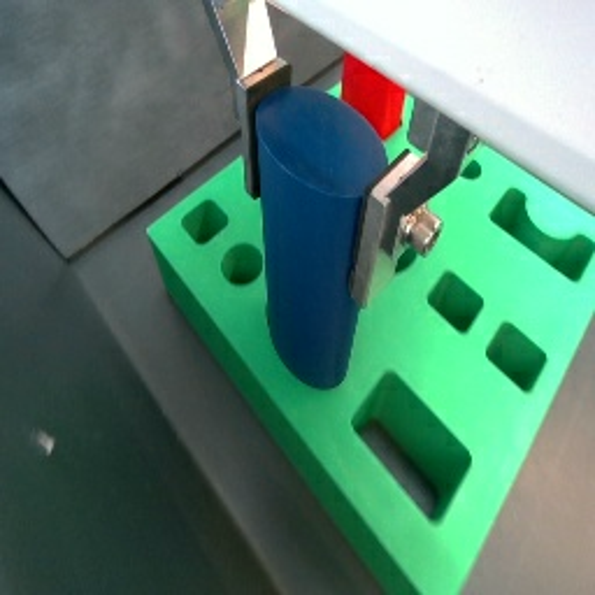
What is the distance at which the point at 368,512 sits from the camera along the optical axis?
164 mm

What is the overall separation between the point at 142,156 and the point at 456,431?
11.43 inches

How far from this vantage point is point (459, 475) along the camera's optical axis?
185 mm

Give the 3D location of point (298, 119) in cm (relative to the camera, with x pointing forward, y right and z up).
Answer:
(13.6, 0.3, 5.1)

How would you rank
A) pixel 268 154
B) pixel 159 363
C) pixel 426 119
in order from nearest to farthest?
pixel 426 119 < pixel 268 154 < pixel 159 363

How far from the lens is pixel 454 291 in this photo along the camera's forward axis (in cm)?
23.3

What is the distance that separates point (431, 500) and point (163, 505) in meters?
0.15

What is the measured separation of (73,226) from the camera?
0.29 metres

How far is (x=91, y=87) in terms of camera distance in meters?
0.29

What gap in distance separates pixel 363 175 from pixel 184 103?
0.27m

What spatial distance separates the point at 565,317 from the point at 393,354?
0.11 metres

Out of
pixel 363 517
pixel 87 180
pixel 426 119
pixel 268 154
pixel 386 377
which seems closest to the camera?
pixel 426 119

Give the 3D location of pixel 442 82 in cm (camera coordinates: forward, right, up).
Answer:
(7.0, 3.0, 3.2)

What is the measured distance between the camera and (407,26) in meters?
0.07

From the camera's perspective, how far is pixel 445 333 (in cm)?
20.8

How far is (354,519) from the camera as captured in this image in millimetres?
175

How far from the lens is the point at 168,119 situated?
32.7cm

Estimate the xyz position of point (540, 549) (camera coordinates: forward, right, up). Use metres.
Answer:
(0.202, 0.140, -0.105)

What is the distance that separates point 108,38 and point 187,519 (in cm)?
29.0

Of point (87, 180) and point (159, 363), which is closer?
point (159, 363)

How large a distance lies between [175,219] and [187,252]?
2.5cm

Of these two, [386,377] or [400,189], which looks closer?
[400,189]

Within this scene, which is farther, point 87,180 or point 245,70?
point 87,180
